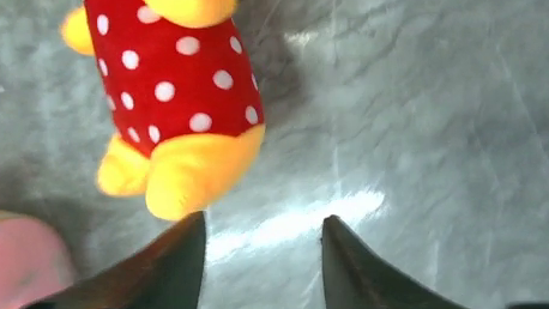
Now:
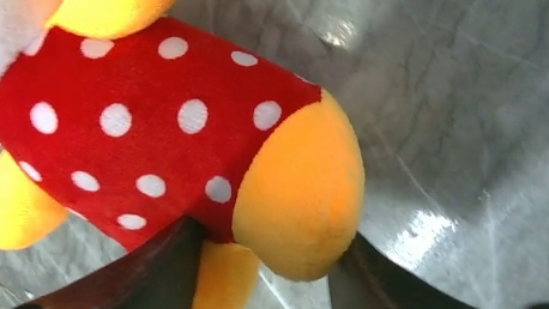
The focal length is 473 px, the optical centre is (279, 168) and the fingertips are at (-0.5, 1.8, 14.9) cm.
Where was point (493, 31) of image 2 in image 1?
[426, 111]
